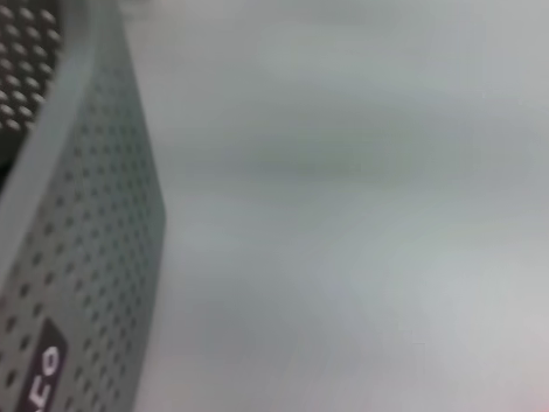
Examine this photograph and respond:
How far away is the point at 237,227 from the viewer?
36.3 centimetres

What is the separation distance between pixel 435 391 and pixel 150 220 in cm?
14.4

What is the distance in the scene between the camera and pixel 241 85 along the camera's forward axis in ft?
1.408

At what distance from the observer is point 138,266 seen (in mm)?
298

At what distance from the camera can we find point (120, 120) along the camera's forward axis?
10.68 inches

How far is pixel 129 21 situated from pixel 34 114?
0.448 feet

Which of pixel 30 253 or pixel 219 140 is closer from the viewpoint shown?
pixel 30 253

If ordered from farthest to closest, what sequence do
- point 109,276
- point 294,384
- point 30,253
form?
point 294,384, point 109,276, point 30,253

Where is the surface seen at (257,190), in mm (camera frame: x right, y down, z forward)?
(-9, -8, 377)

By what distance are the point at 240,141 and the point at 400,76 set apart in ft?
0.354

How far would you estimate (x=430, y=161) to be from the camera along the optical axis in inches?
15.12

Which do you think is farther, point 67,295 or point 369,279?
point 369,279

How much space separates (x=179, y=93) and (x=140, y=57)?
0.044 m

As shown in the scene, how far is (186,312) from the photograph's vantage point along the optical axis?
33.4 centimetres

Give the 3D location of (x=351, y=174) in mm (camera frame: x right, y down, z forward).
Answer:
(41, -17, 381)

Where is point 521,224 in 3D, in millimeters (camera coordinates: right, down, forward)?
(123, 9, 355)

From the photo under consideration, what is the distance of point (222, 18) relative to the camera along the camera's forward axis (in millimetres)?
472

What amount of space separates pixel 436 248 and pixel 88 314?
0.179m

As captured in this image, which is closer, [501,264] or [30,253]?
[30,253]

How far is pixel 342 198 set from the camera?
0.371 meters

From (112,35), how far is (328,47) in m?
0.215

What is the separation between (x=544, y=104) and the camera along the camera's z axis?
406 millimetres

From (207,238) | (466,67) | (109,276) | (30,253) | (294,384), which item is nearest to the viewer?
(30,253)
